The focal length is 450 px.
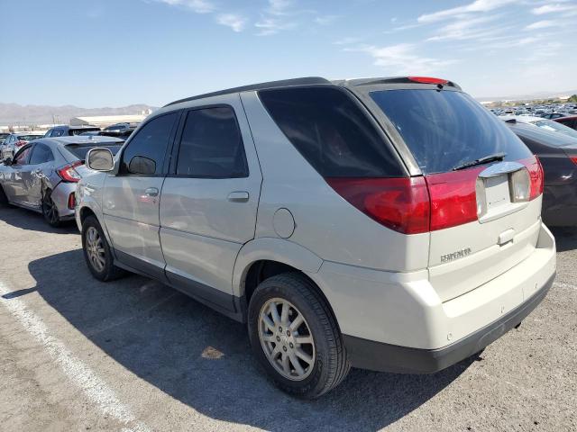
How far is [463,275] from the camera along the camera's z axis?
2.27 metres

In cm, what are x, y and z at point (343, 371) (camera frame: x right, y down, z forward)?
(31, 87, 250)

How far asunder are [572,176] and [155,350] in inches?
182

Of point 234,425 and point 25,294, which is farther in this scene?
point 25,294

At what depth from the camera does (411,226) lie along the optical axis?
2.06 m

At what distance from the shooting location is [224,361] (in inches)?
126

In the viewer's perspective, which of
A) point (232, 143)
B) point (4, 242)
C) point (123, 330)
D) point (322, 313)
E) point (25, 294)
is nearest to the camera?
point (322, 313)

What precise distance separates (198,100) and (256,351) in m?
1.93

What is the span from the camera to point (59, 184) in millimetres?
7484

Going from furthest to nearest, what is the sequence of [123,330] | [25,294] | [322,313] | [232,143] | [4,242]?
[4,242] > [25,294] > [123,330] > [232,143] > [322,313]

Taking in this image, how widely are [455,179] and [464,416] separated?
133 centimetres

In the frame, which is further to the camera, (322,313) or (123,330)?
(123,330)

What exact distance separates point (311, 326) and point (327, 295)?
22 cm

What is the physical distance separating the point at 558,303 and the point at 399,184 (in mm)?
2638

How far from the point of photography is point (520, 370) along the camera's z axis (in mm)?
2861

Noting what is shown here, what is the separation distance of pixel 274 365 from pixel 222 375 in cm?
44

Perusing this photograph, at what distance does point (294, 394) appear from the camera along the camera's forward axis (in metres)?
2.70

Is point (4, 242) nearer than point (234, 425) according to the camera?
No

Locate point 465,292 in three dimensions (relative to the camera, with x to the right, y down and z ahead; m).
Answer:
(0.92, 0.40, 2.30)

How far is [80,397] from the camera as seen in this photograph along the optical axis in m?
2.86

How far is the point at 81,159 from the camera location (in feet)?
25.1

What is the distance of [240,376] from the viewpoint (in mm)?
3002

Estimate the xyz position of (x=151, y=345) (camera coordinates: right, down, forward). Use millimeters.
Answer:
(-1081, 1024, 3521)
